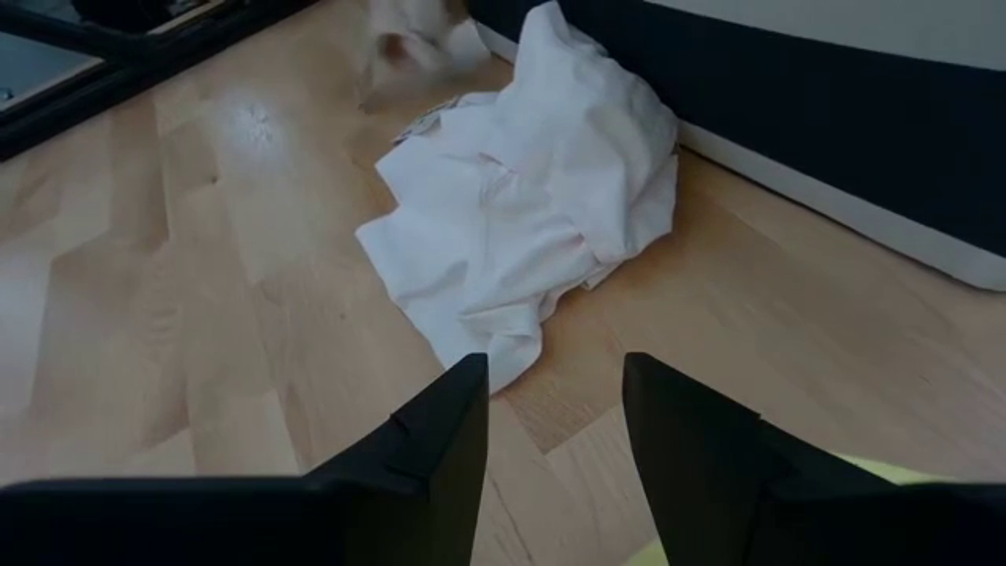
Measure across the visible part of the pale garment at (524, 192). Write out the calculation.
Actual size: about 14.3 cm
Edges: (402, 312), (641, 79)
Size in pixels = sqrt((641 - 402)^2 + (312 - 79)^2) = 334 px
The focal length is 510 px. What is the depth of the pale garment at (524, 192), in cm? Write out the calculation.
Depth = focal length * actual size / size in pixels = 510 * 14.3 / 334 = 21.8 cm
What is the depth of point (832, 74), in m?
0.168
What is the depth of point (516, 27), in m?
0.320
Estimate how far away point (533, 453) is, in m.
0.187
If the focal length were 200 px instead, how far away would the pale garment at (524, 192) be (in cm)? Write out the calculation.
Depth = focal length * actual size / size in pixels = 200 * 14.3 / 334 = 8.6 cm
